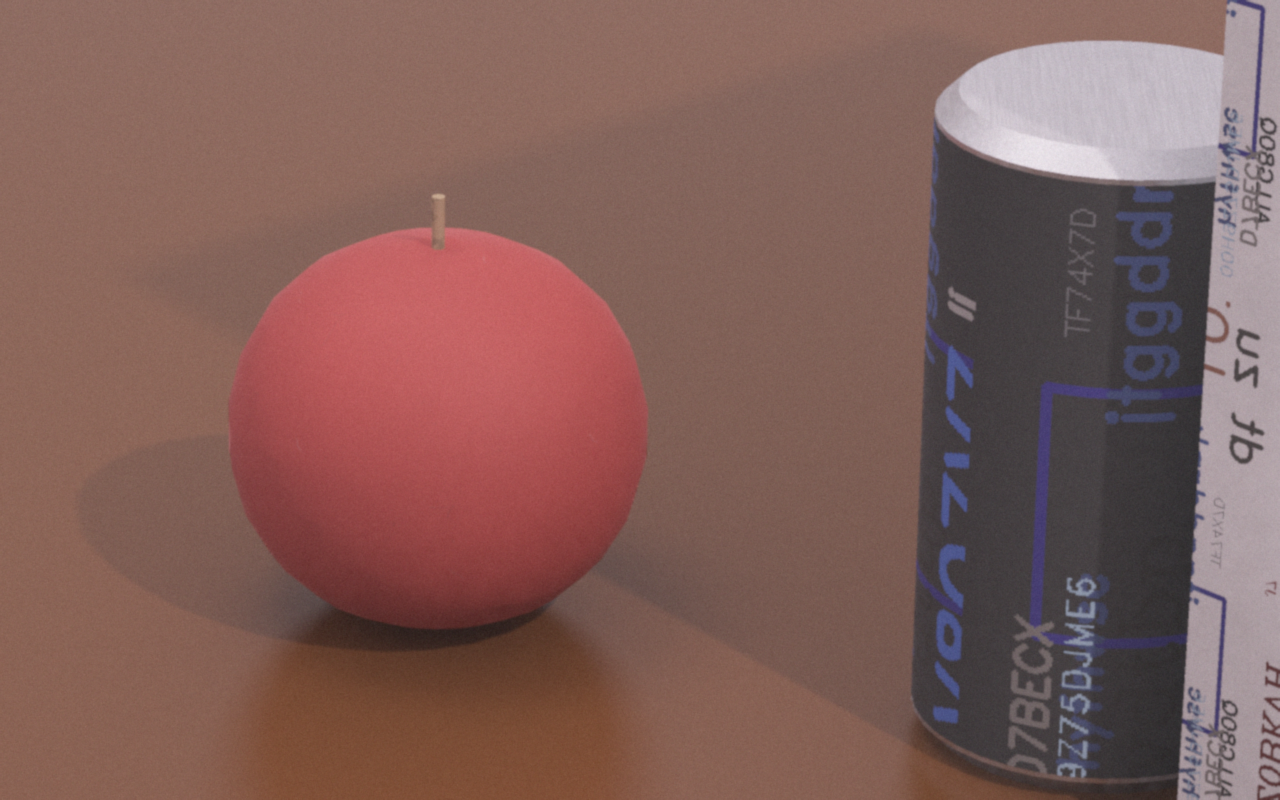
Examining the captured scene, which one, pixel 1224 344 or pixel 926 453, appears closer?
pixel 1224 344

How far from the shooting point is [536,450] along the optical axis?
0.952m

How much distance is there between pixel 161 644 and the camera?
38.64 inches

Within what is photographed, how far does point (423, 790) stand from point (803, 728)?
0.074 meters

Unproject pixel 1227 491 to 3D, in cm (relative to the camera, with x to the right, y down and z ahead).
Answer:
(9.9, 1.5, 87.8)

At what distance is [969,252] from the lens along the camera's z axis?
902mm

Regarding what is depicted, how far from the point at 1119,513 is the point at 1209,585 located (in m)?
0.025

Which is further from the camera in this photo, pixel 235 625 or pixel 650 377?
pixel 650 377

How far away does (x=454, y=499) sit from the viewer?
94.9cm

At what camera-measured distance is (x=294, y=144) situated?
1.239 metres

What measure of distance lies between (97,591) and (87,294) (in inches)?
6.18

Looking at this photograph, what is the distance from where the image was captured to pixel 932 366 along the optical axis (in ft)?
3.025

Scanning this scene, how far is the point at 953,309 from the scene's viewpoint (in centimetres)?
91.0

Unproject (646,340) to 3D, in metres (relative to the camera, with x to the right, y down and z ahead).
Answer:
(0.001, -0.013, 1.127)

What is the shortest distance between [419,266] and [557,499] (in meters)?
0.051

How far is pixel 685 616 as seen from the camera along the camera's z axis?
0.997m

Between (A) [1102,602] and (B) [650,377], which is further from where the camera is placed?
(B) [650,377]
